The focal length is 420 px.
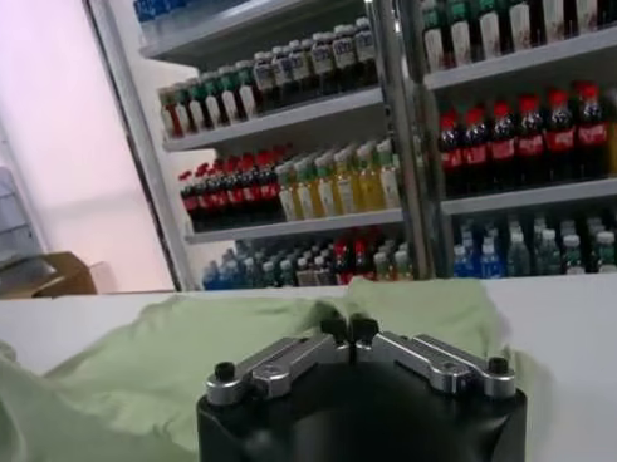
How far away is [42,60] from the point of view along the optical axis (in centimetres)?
250.9

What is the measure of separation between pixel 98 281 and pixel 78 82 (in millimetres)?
1326

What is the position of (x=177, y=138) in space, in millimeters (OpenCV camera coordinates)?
(-475, -337, 1561)

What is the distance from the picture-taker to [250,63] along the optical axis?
1.39 meters

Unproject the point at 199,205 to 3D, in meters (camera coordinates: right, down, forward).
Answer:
(-0.406, -0.096, 1.592)

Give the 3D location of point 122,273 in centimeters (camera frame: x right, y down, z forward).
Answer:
(-124.4, 28.4, 287.8)

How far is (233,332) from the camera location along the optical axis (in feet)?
1.80

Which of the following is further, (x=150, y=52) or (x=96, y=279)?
(x=96, y=279)

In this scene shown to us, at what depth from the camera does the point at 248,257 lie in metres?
1.63

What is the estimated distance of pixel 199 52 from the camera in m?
1.62

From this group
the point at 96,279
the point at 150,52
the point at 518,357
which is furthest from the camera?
the point at 96,279

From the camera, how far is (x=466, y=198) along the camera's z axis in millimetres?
1154

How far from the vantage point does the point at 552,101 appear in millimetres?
1049

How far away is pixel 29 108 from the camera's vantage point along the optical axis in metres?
2.69

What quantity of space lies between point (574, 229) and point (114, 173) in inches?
95.73

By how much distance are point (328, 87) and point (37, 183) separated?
250.0cm

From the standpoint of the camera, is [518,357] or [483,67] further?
[483,67]

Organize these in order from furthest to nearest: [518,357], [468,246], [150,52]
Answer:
1. [150,52]
2. [468,246]
3. [518,357]

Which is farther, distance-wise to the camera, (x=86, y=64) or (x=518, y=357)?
(x=86, y=64)

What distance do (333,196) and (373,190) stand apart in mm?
138

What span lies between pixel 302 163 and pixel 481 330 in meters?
1.04

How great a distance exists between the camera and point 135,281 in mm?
2860

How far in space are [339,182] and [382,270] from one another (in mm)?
315
